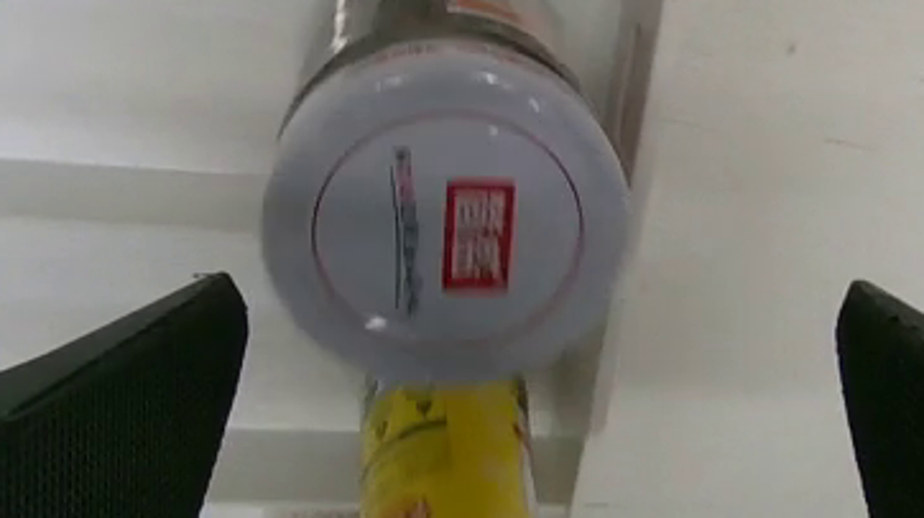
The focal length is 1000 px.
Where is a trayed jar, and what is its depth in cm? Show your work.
Position in the image: (450, 225)
Opposite edges: (279, 154), (623, 179)
Span in pixels = √((623 − 279)² + (179 − 154)²) = 345 px
Actual span ≈ 5.5 cm
Distance = focal length × actual span ÷ span in pixels = 1000 × 5.5 ÷ 345 = 15.9 cm
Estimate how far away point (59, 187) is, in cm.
24.8
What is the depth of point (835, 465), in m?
0.33
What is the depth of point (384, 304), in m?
0.17
